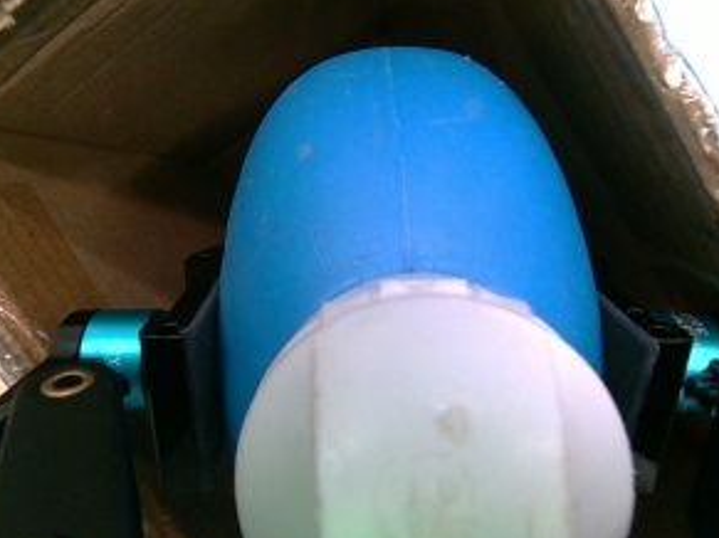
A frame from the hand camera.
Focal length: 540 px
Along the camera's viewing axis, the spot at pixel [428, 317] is 6.3 cm out.
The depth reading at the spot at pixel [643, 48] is 7.2 cm.
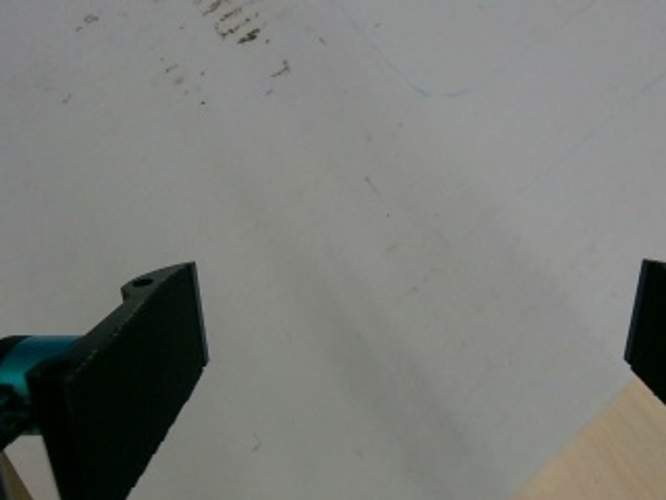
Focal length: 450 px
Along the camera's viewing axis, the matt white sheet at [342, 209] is 27.0 cm out.
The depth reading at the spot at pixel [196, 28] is 30.2 cm.
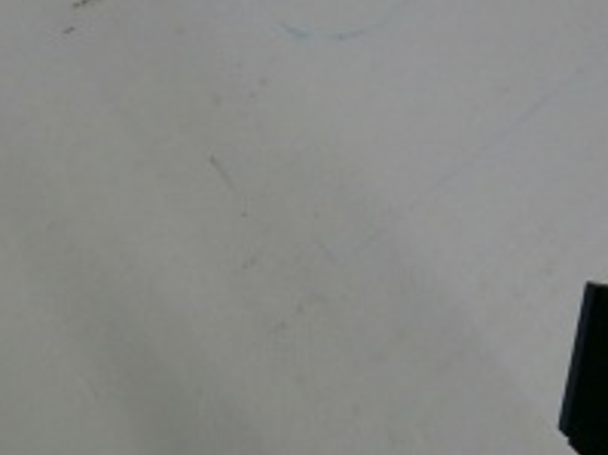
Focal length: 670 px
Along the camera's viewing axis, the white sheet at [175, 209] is 26.1 cm out.
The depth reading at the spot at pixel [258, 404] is 24.5 cm.
